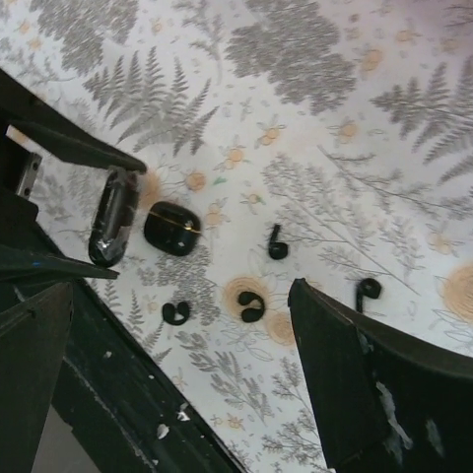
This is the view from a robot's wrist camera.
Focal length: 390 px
> What is the fingertip distance to the tiny black earbud at [250, 314]? [mm]
approx 194 mm
